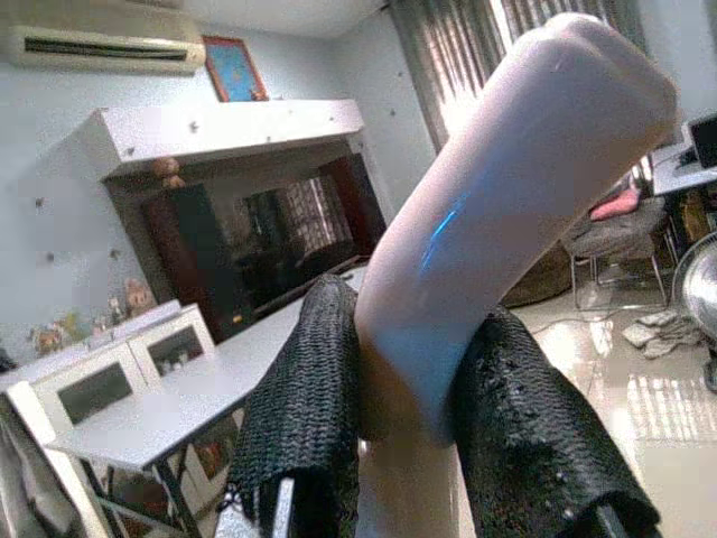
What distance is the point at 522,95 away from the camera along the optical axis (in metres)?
0.067

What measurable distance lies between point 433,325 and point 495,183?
2.4cm

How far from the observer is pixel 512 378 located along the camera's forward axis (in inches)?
2.55

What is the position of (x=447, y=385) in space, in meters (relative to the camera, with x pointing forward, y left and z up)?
(0.074, -0.015, -0.019)

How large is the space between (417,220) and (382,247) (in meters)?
0.012

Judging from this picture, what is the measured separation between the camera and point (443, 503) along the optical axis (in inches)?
3.47

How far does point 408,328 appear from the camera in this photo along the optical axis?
0.239 feet

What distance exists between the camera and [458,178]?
69 millimetres

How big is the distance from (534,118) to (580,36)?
13 millimetres

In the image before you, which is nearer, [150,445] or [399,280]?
[399,280]

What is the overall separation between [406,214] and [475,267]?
16 millimetres

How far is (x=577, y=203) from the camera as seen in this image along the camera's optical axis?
0.233ft

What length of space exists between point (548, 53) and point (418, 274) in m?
0.037

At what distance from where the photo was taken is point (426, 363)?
0.240 ft

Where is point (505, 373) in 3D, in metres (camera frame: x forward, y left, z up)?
(0.066, -0.021, -0.015)

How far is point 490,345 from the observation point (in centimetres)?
7.3

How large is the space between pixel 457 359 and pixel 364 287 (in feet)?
0.068

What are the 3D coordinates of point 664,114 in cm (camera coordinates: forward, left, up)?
(6.6, -4.4, 2.2)

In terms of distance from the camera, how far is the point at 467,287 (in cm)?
7.2

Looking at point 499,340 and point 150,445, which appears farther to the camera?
point 150,445
